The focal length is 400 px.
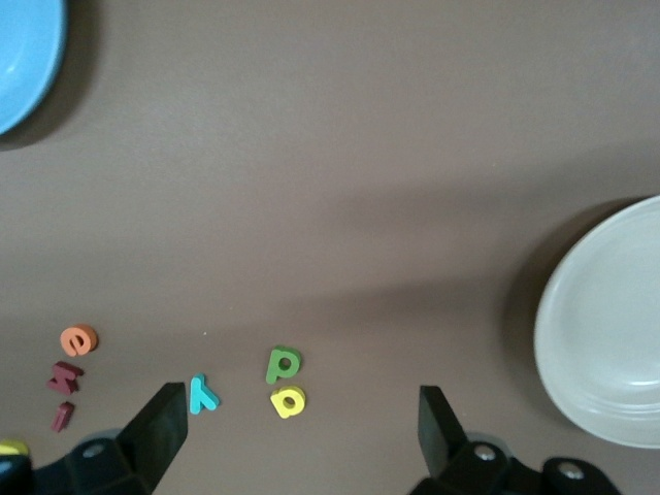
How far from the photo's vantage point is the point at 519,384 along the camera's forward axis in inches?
12.81

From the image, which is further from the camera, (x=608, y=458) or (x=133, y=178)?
(x=608, y=458)

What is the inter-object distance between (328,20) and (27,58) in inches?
8.40

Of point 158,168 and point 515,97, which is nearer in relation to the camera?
point 515,97

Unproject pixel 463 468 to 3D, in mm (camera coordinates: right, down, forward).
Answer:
(33, 55, 99)

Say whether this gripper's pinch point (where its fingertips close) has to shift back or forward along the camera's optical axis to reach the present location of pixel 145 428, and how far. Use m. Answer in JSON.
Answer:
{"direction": "back", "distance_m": 0.047}

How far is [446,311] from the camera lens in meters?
0.314

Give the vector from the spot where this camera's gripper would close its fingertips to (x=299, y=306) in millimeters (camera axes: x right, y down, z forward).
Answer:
(-15, -14, 155)

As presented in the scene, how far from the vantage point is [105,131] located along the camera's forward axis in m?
0.295

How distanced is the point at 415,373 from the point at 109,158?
0.961 feet

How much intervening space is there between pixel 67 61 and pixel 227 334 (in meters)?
0.235

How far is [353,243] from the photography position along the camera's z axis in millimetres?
305

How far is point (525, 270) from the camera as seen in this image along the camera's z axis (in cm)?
30.4

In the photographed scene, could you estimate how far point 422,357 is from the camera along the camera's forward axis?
1.062 ft

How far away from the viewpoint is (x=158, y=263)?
0.315 m

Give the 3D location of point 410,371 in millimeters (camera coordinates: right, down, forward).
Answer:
(64, 101, 327)

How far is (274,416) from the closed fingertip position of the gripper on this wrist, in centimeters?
20.1

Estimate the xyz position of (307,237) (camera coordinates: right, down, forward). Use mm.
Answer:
(-19, -9, 305)

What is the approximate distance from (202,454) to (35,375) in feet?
0.525

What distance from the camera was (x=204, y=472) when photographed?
36.0 centimetres

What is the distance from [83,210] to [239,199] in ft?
0.410

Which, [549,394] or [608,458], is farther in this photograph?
[608,458]

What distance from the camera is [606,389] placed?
12.46 inches

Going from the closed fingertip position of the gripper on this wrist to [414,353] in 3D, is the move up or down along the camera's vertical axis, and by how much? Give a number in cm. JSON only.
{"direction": "down", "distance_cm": 2.5}

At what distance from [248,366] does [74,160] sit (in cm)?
21.0
